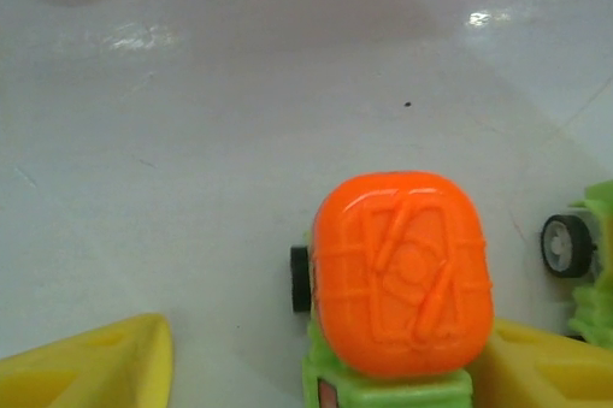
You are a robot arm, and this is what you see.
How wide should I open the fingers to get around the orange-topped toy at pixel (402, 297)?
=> I'd estimate 2.5 cm.
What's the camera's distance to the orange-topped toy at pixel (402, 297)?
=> Close to 6.4 cm.
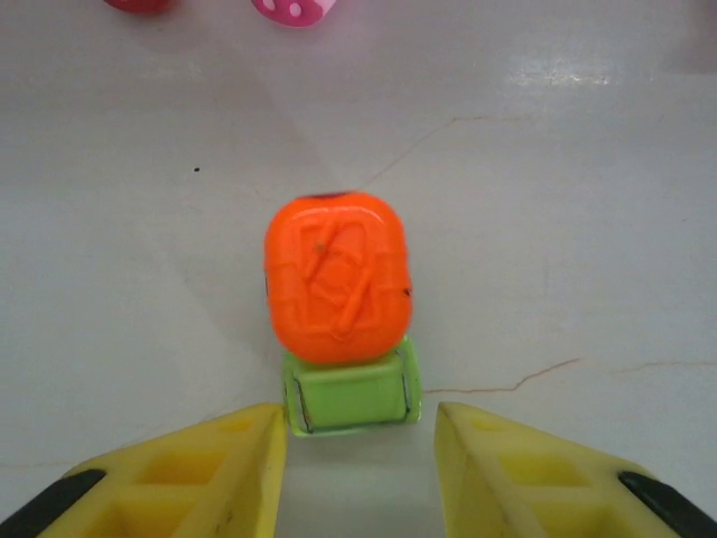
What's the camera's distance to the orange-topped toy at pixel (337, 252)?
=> Close to 7.4 cm.
